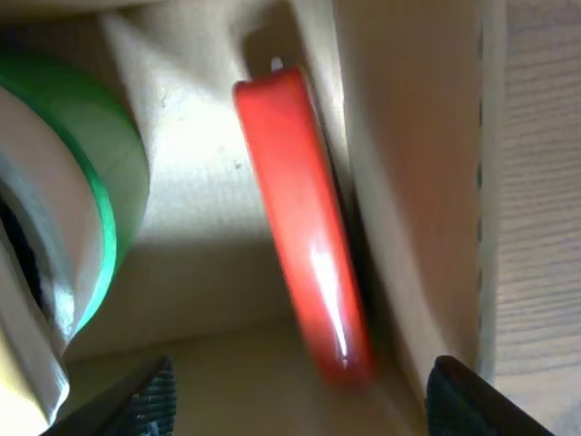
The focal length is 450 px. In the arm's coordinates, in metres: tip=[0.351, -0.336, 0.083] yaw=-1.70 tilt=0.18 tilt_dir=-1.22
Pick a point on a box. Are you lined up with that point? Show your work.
Box: pixel (160, 31)
Spot straight below the gripper: (259, 226)
Error right in the image ~ -0.031 m
Error up in the image ~ 0.071 m
Image right, in the arm's axes = (cos(yaw), sin(yaw)) = (cos(-1.70), sin(-1.70)) = (-0.129, -0.992)
Image up, in the arm's axes = (-sin(yaw), cos(yaw)) = (0.992, -0.129)
Move = error right * image right + error up * image up = -0.031 * (-0.129, -0.992) + 0.071 * (0.992, -0.129) = (0.074, 0.022) m
Goal = tip + move = (0.351, -0.336) + (0.074, 0.022) = (0.425, -0.314) m
Length of the move = sqrt(0.074**2 + 0.022**2) = 0.077 m
Lined up (within 0.02 m)? 0.077 >= 0.02, so no
